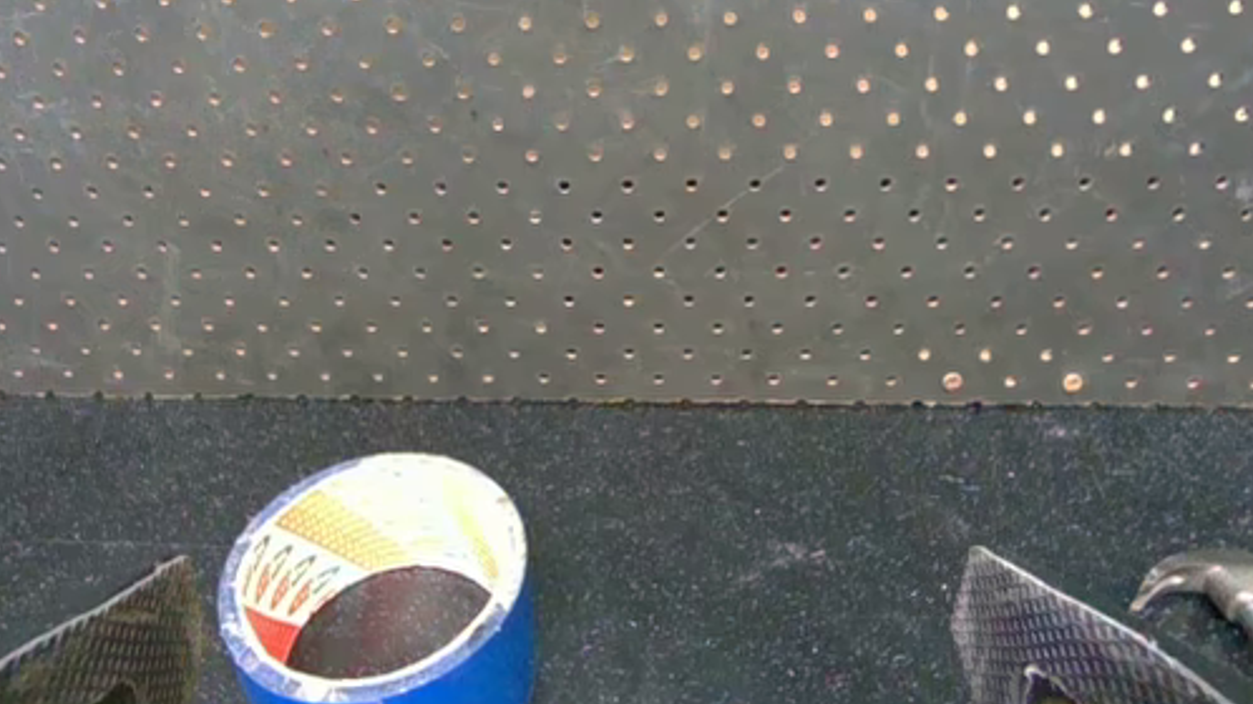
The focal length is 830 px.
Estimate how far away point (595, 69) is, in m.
0.32
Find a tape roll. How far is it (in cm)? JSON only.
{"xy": [373, 579], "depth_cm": 29.6}
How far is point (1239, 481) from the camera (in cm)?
31.9
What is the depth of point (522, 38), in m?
0.31
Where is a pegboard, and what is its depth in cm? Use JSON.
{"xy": [881, 126], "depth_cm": 31.6}
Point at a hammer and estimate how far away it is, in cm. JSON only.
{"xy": [1246, 584], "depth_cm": 26.6}
